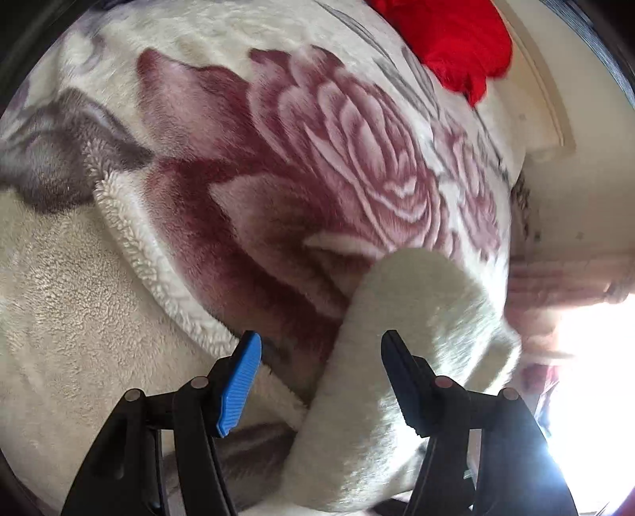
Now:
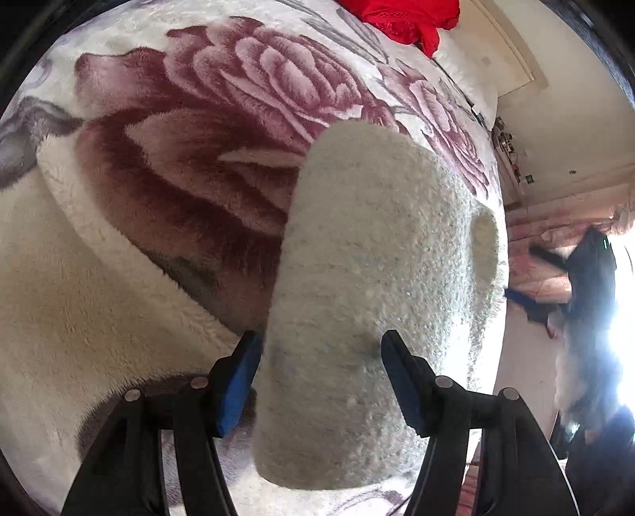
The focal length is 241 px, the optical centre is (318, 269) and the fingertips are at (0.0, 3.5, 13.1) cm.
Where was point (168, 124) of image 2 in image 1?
[257, 194]
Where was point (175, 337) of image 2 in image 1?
[253, 402]
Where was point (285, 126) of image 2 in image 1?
[357, 207]
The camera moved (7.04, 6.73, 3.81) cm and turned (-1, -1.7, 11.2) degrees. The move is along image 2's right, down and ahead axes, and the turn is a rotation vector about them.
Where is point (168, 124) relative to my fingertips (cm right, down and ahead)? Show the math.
Match in image 1: (257, 194)
Lens distortion: too large to triangulate
Depth by eye ≈ 14.6 cm
Right of the camera ≈ -12.6 cm
Down from the camera ≈ -12.1 cm
From the fingertips = (right, down, depth) − fingertips = (-12.6, -12.1, 14.6) − (0.0, 3.5, 13.1) = (-12.6, -15.6, 1.5) cm
Between the fingers? no
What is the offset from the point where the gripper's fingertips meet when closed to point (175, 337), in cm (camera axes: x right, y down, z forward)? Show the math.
Match in image 1: (253, 402)
Lens distortion: too large to triangulate
Depth by eye ≈ 12.9 cm
Right of the camera ≈ -9.0 cm
Down from the camera ≈ 4.4 cm
From the fingertips = (right, down, depth) − fingertips = (-9.0, 4.4, 12.9) − (0.0, 3.5, 13.1) = (-9.0, 0.9, -0.2) cm
Between the fingers? no
